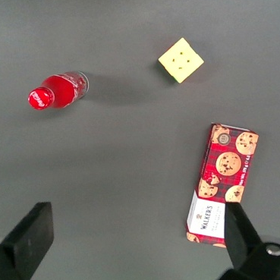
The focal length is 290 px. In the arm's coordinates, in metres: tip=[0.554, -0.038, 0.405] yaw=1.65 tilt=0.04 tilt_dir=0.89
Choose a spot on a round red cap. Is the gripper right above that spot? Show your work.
Round red cap: pixel (40, 98)
Going straight down, the gripper lands at: (142, 100)
Offset right in the picture ≈ -0.129 m
Offset up in the picture ≈ 0.032 m
Picture right, in the arm's axes = (cos(yaw), sin(yaw)) = (cos(1.65), sin(1.65)) = (-0.079, 0.997)
Picture up, in the arm's axes = (-sin(yaw), cos(yaw)) = (-0.997, -0.079)
Move = offset right × picture right + offset up × picture up = -0.129 × (-0.079, 0.997) + 0.032 × (-0.997, -0.079) = (-0.022, -0.131) m
Goal = tip + move = (0.554, -0.038) + (-0.022, -0.131) = (0.532, -0.169) m
Length of the move = √((-0.022)² + (-0.131)²) = 0.133 m
Lined up (within 0.02 m)? 0.133 ≥ 0.02, so no
